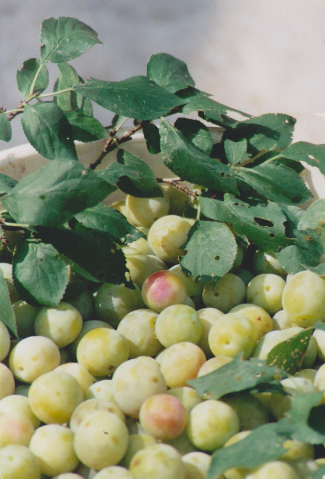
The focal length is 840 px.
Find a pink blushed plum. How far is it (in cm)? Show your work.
Pixel: (163, 417)
Opposite edges: (142, 405), (184, 427)
Apparent span = sqrt((184 - 142)**2 + (427 - 405)**2) = 47 px
Physical span ~ 2.5 cm
Distance = focal length * physical span / apparent span = 840 * 2.5 / 47 = 44.7 cm
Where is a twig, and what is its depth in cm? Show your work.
Pixel: (114, 144)
Opposite edges: (89, 166), (141, 122)
Apparent span = sqrt((141 - 89)**2 + (166 - 122)**2) = 68 px
Physical span ~ 4.8 cm
Distance = focal length * physical span / apparent span = 840 * 4.8 / 68 = 59.3 cm
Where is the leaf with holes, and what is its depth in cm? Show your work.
Pixel: (237, 378)
Opposite edges: (190, 385), (284, 370)
Apparent span = sqrt((284 - 190)**2 + (385 - 370)**2) = 95 px
Physical span ~ 5.0 cm
Distance = focal length * physical span / apparent span = 840 * 5.0 / 95 = 44.2 cm
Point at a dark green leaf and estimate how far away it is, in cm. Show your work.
Pixel: (130, 97)
Opposite edges: (74, 87), (178, 105)
Apparent span = sqrt((178 - 74)**2 + (105 - 87)**2) = 106 px
Physical span ~ 6.8 cm
Distance = focal length * physical span / apparent span = 840 * 6.8 / 106 = 53.9 cm
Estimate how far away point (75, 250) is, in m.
0.500
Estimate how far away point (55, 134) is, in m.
0.541
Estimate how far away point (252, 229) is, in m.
0.541
